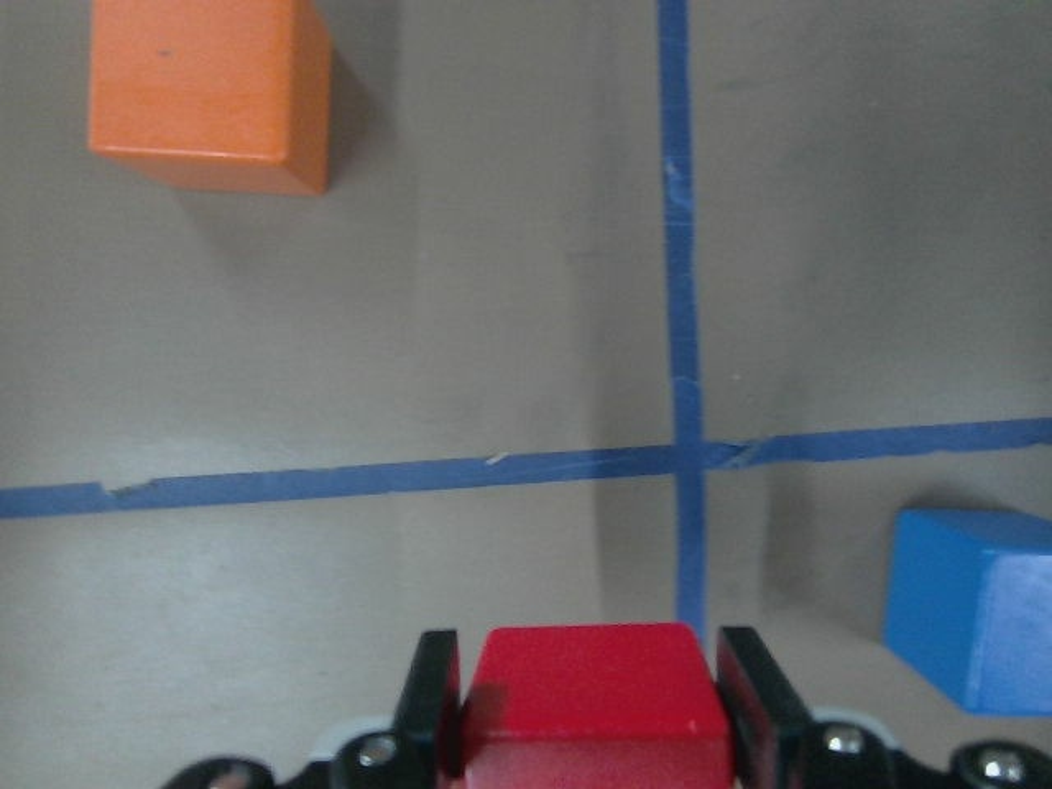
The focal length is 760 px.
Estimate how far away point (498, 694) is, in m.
0.15
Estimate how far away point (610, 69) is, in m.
0.24
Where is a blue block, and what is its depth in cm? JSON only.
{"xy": [970, 595], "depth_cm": 21.9}
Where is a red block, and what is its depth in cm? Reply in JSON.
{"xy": [597, 705], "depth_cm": 14.5}
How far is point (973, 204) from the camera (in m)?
0.25
